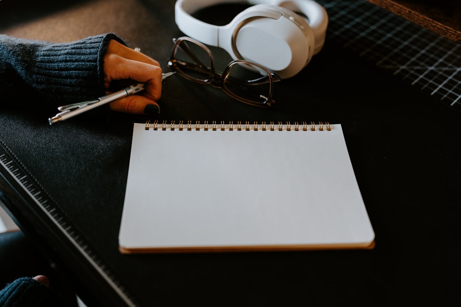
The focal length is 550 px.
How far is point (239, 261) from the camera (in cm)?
46.8
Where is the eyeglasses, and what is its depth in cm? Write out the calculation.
Location: (230, 79)
Opposite edges: (172, 51), (271, 93)
Size in the image = sqrt((271 - 172)^2 + (93 - 51)^2) = 108 px
Actual size: about 12.1 cm
Depth = focal length * actual size / size in the image = 550 * 12.1 / 108 = 61.6 cm
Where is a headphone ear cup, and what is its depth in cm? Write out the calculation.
Location: (275, 42)
Opposite edges: (233, 37), (313, 48)
Size in the image = sqrt((313 - 233)^2 + (48 - 37)^2) = 81 px
Actual size: about 8.6 cm
Depth = focal length * actual size / size in the image = 550 * 8.6 / 81 = 58.4 cm
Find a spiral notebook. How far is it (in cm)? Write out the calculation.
Location: (242, 190)
Opposite edges: (127, 186), (360, 194)
Size in the image = sqrt((360 - 127)^2 + (194 - 186)^2) = 233 px
Actual size: about 21.2 cm
Depth = focal length * actual size / size in the image = 550 * 21.2 / 233 = 50.0 cm
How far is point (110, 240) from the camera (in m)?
0.473
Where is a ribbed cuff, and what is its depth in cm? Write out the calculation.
Location: (72, 69)
Opposite edges: (33, 86), (122, 42)
Size in the image = sqrt((122 - 33)^2 + (86 - 42)^2) = 99 px
Actual size: about 9.9 cm
Depth = focal length * actual size / size in the image = 550 * 9.9 / 99 = 55.0 cm
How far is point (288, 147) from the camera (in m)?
0.539
